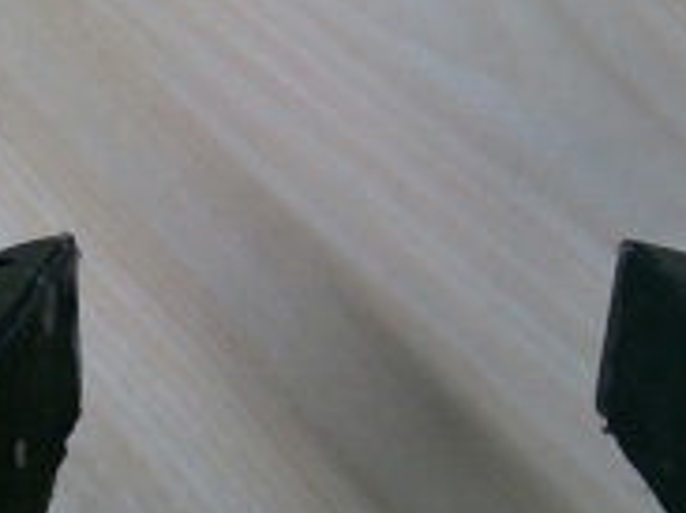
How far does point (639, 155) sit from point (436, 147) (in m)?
0.039

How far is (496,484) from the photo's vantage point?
0.153 meters

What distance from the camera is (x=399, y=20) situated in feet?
0.547

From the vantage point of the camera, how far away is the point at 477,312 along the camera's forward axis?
6.21 inches

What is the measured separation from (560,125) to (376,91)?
0.036 metres

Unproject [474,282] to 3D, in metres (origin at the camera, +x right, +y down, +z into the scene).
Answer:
(0.024, 0.005, 0.159)

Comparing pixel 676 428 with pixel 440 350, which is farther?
pixel 440 350

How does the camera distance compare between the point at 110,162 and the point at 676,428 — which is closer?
the point at 676,428

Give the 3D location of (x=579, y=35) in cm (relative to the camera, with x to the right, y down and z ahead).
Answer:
(4.7, -4.4, 16.7)

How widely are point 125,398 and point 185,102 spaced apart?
60 millimetres

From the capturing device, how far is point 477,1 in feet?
0.550

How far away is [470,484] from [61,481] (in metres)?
0.076

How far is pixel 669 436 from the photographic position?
3.53 inches

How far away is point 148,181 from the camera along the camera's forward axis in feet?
0.529

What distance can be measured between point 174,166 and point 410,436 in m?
0.070

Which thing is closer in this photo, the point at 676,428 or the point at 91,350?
the point at 676,428

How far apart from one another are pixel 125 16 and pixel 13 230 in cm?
5.1

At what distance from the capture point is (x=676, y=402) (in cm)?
8.8

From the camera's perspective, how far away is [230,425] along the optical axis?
0.154m

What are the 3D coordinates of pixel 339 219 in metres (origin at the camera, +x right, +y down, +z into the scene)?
(-0.001, -0.007, 0.160)

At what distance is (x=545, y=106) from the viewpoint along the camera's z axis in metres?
0.164
